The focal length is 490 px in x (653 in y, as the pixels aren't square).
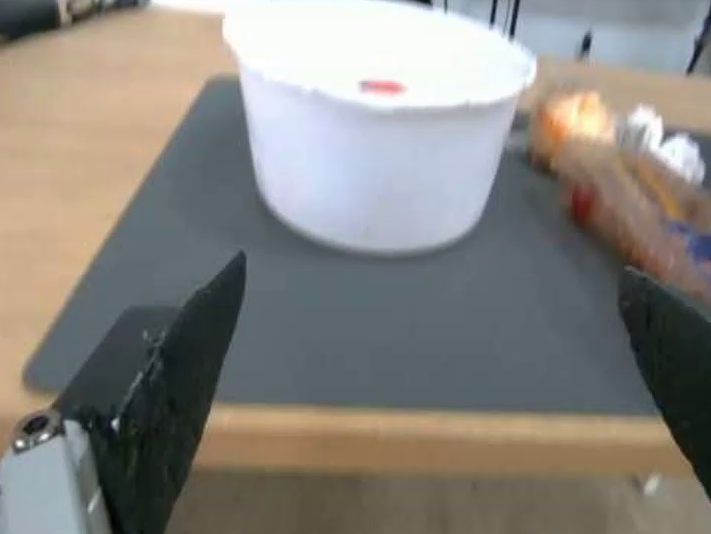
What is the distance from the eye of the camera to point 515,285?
34.0cm

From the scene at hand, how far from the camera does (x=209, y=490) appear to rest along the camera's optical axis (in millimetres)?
1189

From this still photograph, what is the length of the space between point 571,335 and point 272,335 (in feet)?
0.63

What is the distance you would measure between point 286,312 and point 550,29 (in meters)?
3.00

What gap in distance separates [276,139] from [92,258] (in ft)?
0.45

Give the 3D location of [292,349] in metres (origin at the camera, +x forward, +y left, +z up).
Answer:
(0.285, 0.036, -0.036)

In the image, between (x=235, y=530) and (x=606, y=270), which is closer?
(x=606, y=270)

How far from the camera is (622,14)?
2.78 metres

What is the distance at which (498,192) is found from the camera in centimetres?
43.8

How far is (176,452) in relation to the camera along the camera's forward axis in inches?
3.82

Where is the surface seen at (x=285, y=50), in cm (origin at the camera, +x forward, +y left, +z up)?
(44.2, 6.1, 14.5)

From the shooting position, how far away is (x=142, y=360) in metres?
0.09

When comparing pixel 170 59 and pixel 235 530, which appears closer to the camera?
pixel 170 59

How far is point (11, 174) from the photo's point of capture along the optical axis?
403 mm

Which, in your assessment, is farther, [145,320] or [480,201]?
[480,201]

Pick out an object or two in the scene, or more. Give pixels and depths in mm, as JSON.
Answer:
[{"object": "bowl", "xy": [379, 119], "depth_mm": 296}]

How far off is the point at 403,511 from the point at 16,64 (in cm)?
98.4

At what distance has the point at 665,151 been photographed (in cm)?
45.9
